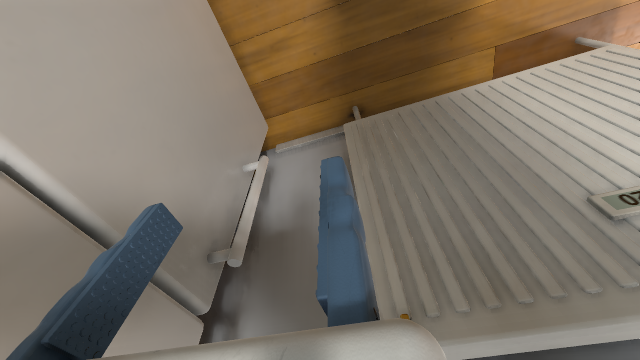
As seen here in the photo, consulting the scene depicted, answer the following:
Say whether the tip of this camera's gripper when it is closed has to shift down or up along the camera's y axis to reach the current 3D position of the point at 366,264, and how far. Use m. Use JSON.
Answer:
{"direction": "down", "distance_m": 0.028}

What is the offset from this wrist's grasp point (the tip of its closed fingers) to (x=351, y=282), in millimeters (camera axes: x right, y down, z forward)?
(5, 29, -68)

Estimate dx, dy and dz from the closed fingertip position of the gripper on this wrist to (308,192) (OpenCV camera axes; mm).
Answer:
(-35, 37, 575)

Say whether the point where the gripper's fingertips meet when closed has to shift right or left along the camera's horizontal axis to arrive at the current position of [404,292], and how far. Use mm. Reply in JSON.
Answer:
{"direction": "right", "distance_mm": 108}

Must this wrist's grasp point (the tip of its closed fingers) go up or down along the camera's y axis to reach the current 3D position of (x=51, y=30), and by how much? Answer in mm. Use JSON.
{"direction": "up", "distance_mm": 156}

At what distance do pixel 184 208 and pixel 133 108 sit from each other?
0.508 feet

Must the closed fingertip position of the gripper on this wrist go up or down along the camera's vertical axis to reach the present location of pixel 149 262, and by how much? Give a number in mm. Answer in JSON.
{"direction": "down", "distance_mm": 44}

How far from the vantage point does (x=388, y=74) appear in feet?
2.713

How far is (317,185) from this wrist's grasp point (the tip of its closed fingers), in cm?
58.7

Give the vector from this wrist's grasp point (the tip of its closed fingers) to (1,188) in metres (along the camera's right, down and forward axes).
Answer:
(-0.256, 0.009, 0.067)

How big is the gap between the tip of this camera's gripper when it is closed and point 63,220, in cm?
26.7

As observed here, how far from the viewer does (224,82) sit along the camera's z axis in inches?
25.10

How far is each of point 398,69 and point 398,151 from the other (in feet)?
1.259

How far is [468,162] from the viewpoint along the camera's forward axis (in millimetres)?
483

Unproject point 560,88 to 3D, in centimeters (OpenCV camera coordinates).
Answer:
(53.5, -20.3, 56.9)

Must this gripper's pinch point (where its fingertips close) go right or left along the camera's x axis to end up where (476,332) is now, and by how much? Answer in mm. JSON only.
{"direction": "right", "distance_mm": 169}

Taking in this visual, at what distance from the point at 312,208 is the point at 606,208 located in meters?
0.509

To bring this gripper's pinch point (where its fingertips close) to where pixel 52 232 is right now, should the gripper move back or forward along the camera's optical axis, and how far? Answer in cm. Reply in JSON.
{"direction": "forward", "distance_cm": 9.1}

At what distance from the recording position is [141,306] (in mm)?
289

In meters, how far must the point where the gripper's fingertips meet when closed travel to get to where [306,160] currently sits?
0.713
